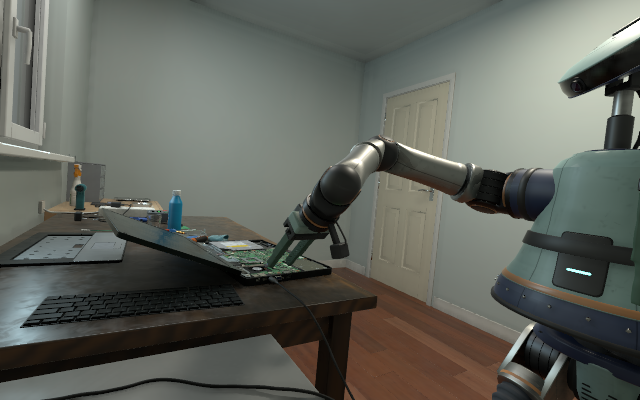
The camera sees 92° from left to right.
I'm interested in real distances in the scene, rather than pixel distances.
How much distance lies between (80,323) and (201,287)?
20.0cm

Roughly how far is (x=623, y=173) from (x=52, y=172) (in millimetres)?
2066

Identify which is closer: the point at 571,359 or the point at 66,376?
the point at 66,376

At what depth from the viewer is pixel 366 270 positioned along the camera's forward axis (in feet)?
11.518

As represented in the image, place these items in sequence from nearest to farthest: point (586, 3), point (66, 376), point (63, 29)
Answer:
point (66, 376) < point (63, 29) < point (586, 3)

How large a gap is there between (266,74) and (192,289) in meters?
2.946

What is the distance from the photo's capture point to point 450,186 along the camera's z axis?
0.751 m

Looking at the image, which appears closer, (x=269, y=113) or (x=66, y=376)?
(x=66, y=376)

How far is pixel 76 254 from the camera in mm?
761

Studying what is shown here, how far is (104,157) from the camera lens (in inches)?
99.00

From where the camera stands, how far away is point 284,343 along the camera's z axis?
0.608 metres

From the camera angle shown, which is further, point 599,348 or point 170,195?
point 170,195

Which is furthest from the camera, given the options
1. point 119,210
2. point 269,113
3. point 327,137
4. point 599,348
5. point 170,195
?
point 327,137

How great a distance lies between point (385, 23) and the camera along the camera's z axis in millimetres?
2822

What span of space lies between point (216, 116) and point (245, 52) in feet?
2.297

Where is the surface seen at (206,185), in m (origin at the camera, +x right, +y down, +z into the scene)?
(-1.075, -0.137, 2.937)

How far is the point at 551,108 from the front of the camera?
2.036 m

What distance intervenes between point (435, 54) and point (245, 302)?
3014 millimetres

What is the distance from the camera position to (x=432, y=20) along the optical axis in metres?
2.707

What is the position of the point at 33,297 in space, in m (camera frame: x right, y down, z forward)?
(-0.468, 0.159, 0.507)

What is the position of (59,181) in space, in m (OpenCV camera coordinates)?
(-1.397, -0.099, 1.663)

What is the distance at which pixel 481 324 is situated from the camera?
2.345 metres

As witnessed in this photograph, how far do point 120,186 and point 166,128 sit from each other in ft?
2.035
